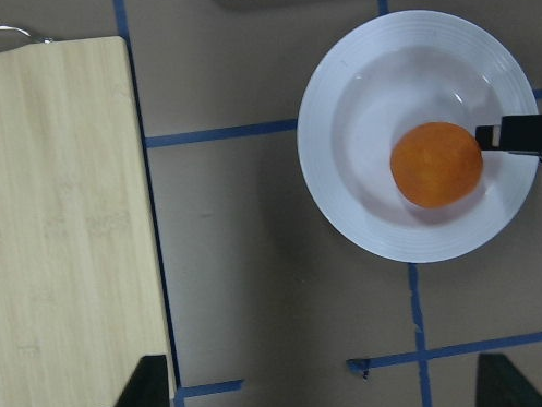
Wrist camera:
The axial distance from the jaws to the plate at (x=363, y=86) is 32 centimetres.
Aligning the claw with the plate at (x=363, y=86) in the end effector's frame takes 6 centimetres right and 11 centimetres up.
